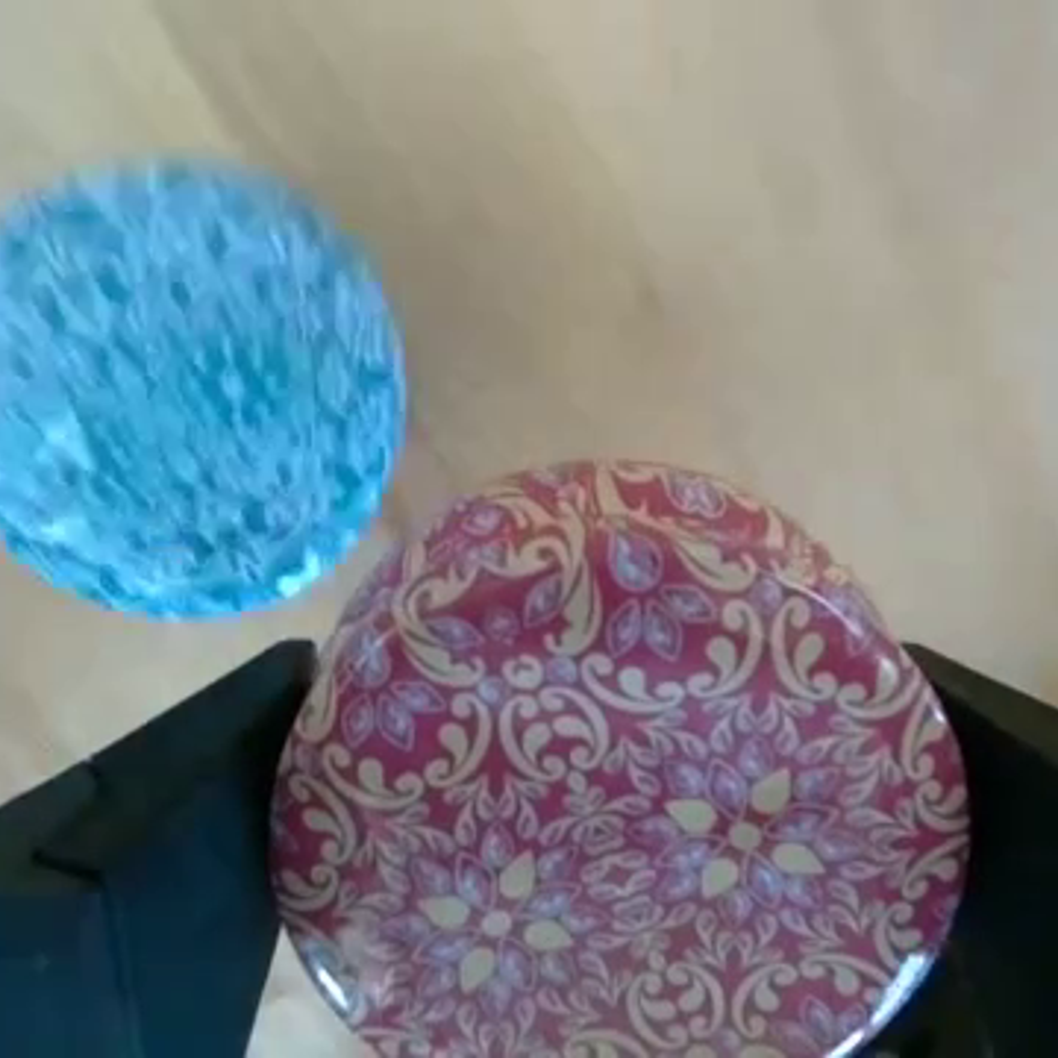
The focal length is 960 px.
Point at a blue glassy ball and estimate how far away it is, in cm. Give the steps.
Position in the image: (163, 389)
Edges: (164, 163), (164, 618)
Size in pixels = 618 − 163 = 455 px
Physical size ≈ 6.0 cm
Distance from the camera = focal length × physical size / size in pixels = 960 × 6.0 / 455 = 12.7 cm
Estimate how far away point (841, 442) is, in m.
0.170
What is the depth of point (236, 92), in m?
0.146
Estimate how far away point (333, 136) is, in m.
0.149
